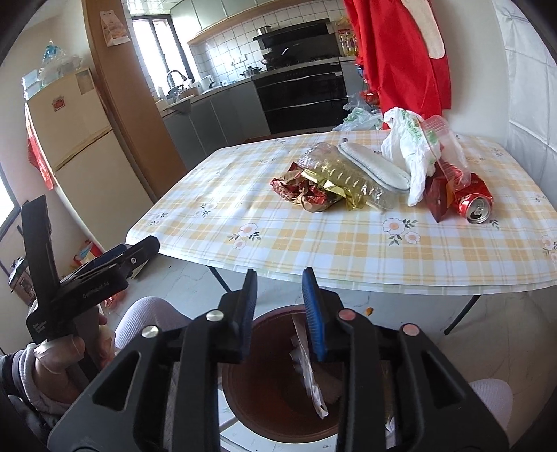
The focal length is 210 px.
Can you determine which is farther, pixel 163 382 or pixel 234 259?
pixel 234 259

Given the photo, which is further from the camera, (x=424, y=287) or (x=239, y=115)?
(x=239, y=115)

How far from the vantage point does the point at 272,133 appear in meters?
2.236

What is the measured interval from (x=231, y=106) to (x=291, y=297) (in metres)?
2.062

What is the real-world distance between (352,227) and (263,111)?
6.937 ft

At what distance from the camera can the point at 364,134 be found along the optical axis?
633 millimetres

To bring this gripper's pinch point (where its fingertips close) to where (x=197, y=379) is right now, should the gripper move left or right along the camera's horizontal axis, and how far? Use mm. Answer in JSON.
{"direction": "left", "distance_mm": 25}

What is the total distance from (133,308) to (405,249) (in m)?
0.485

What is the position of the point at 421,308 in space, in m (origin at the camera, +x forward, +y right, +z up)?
(0.602, 0.512, -0.309)

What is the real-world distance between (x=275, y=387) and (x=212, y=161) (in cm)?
80.6

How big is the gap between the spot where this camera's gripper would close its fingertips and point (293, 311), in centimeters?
27.7

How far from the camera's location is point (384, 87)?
0.514 m

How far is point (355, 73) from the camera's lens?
148.3cm

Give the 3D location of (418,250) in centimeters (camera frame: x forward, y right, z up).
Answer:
(26.5, 20.5, -4.0)

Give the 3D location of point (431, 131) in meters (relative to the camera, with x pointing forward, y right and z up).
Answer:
(0.261, 0.250, 0.149)

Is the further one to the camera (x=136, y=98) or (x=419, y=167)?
(x=136, y=98)

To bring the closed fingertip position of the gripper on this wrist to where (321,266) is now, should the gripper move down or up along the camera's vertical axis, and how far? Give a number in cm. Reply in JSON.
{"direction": "down", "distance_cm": 2.6}

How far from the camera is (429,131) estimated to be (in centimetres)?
26.2

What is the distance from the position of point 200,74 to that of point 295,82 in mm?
1473

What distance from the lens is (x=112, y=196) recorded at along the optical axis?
0.987 m

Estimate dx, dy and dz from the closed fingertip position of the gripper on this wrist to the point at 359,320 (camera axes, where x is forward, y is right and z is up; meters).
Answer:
(-0.056, 0.030, -0.001)

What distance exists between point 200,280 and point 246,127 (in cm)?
184.7

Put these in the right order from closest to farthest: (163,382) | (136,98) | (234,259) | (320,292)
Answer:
(163,382) < (320,292) < (234,259) < (136,98)

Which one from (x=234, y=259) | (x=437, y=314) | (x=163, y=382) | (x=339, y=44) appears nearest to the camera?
(x=163, y=382)

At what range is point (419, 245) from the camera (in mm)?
269

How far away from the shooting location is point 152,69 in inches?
64.80

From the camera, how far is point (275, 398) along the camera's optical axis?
1.107 feet
